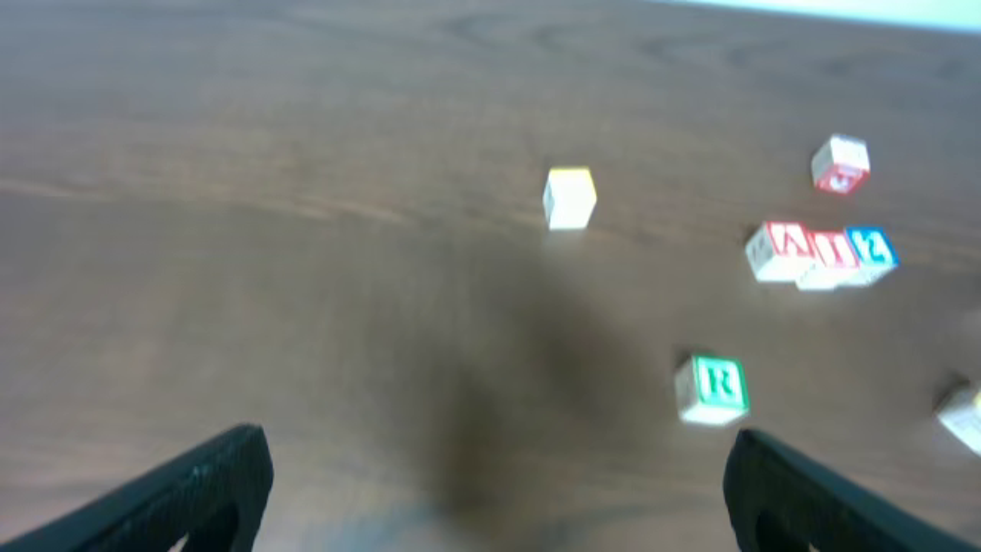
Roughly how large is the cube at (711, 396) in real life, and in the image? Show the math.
Actual span ≈ 4.0 cm
Edge pixels: (711, 358), (711, 423)
Span in the image = 423 - 358 = 65 px
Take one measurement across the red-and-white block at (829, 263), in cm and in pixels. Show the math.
Actual span ≈ 4.2 cm
Edge pixels: (829, 232), (829, 289)
Span in the image = 289 - 232 = 57 px
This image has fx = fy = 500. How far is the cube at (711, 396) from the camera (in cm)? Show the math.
Depth = focal length · actual span / span in the image = 500 · 4.0 / 65 = 30.8 cm
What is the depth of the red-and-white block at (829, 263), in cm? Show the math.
Depth = focal length · actual span / span in the image = 500 · 4.2 / 57 = 36.8 cm
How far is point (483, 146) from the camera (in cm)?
40.9
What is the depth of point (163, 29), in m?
0.45
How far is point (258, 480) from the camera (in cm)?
9.2
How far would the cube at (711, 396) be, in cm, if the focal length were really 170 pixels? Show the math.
Depth = focal length · actual span / span in the image = 170 · 4.0 / 65 = 10.5 cm
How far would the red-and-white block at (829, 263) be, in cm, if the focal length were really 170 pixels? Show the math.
Depth = focal length · actual span / span in the image = 170 · 4.2 / 57 = 12.5 cm
